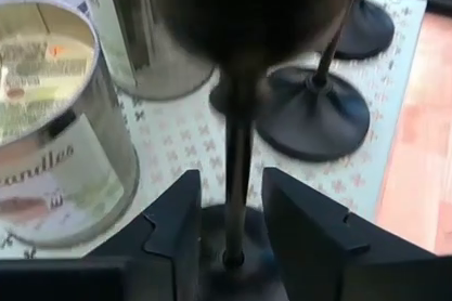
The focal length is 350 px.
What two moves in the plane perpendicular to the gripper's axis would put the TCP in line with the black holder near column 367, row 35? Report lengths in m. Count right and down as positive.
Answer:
(0.093, -0.032)
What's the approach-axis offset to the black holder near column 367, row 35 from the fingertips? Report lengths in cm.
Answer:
11.9
